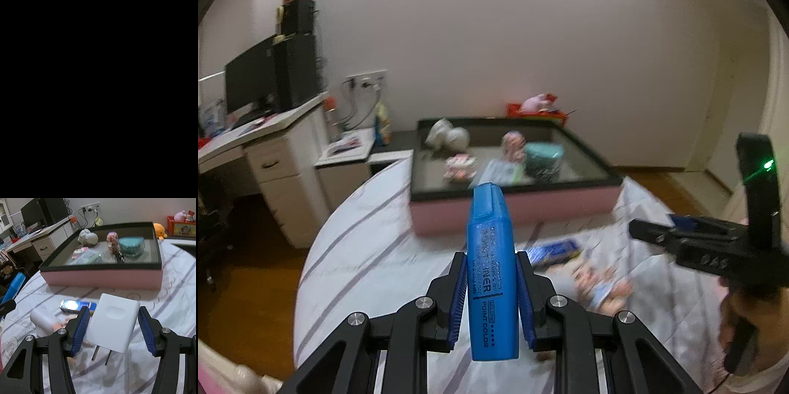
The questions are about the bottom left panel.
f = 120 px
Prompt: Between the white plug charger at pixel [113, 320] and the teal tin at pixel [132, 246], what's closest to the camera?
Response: white plug charger

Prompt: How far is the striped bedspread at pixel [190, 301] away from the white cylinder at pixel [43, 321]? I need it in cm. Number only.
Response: 24

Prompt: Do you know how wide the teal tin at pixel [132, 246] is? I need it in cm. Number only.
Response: 6

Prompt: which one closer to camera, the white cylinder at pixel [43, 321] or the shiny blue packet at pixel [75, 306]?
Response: white cylinder

